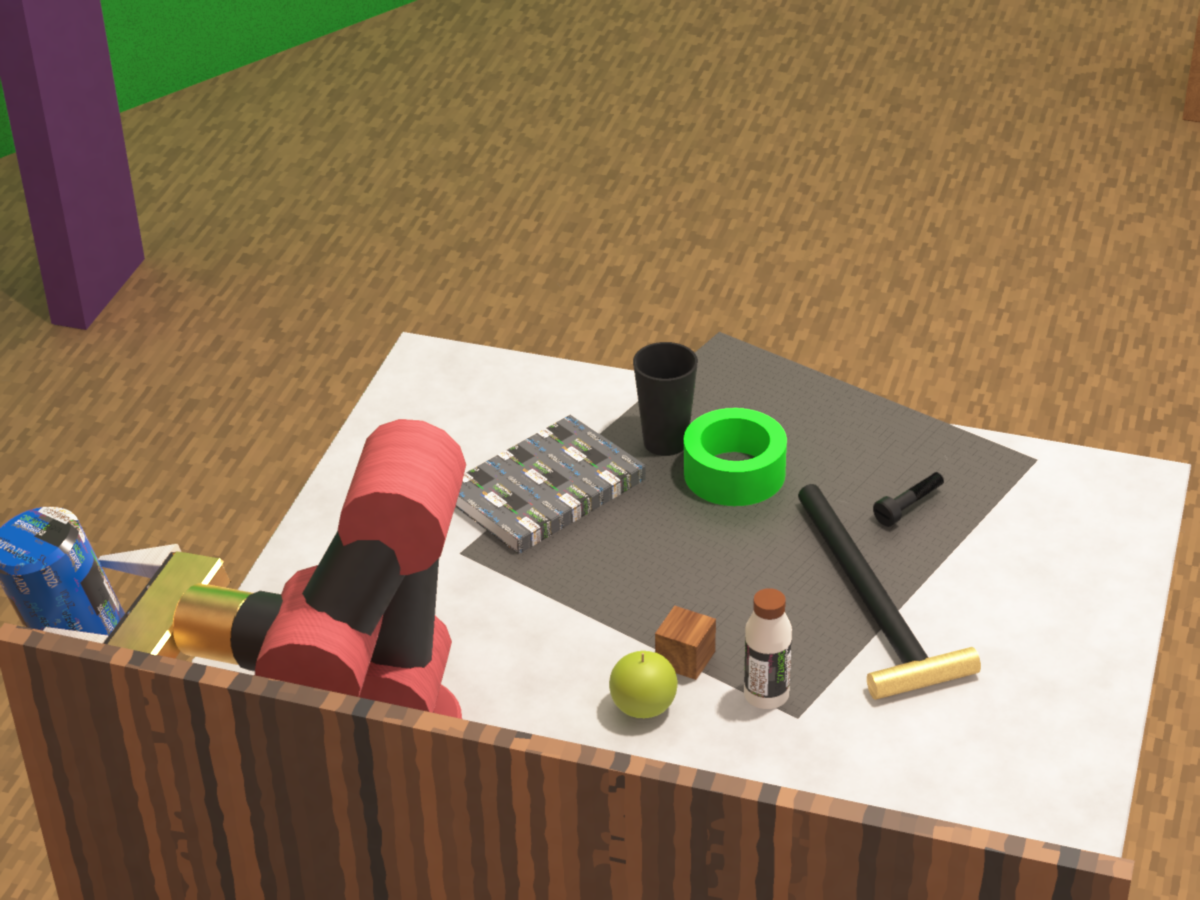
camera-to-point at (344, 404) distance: 4.05 m.
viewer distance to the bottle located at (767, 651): 2.20 m.
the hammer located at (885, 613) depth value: 2.32 m.
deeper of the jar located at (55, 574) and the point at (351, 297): The point at (351, 297).
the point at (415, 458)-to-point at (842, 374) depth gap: 2.08 m.
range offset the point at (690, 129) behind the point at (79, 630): 2.60 m.
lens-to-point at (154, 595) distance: 2.12 m.
